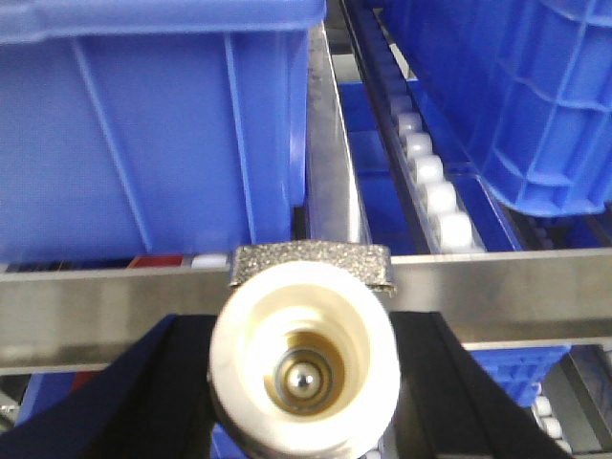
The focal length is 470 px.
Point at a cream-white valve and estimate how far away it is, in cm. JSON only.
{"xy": [304, 287], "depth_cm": 9.4}
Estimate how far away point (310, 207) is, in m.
0.325
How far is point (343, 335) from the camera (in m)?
0.093
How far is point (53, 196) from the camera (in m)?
0.261
